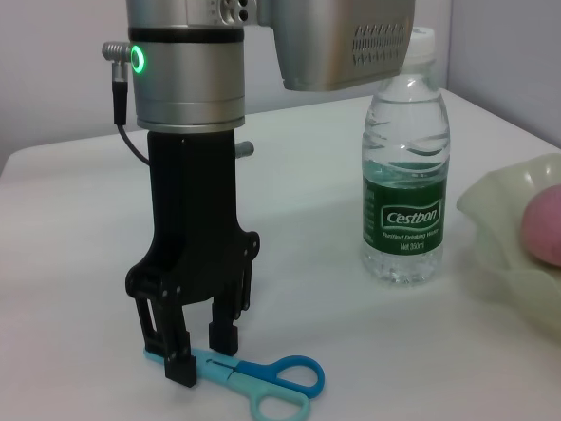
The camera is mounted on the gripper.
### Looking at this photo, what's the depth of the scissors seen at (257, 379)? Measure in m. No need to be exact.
About 0.35 m.

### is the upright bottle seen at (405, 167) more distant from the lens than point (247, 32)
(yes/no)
no

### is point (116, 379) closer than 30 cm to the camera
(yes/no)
no

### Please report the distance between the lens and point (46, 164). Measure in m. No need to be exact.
Maybe 0.69 m.

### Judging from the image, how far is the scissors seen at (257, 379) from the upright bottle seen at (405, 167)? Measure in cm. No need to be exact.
Looks like 17 cm.

